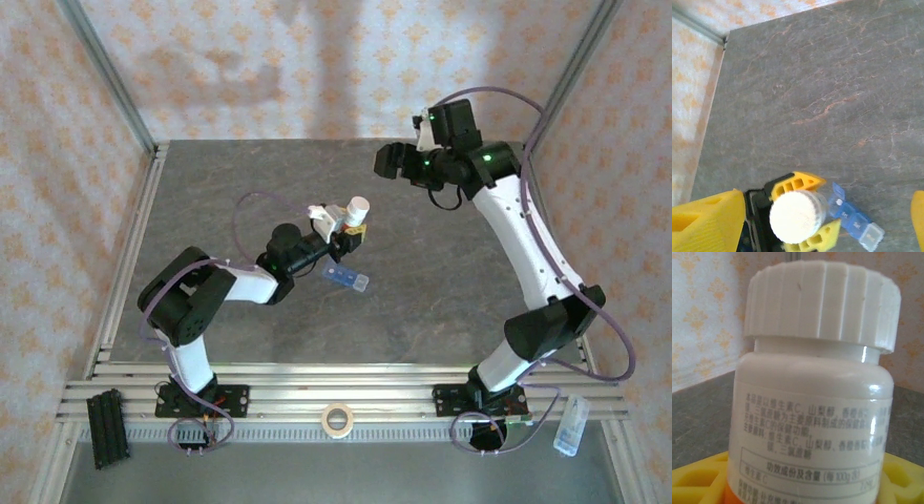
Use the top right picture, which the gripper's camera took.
Give me the range from the camera to the small white pill at (838, 201).
Answer: 40.9 cm.
tcp to the bottle cap at (795, 217) along the approach axis, how far
Answer: 5.2 cm.
How far from the camera would you say the strip at (860, 226) is?
Answer: 36.5 cm.
so is the strip at (860, 226) left of the tool tip or what
Answer: No.
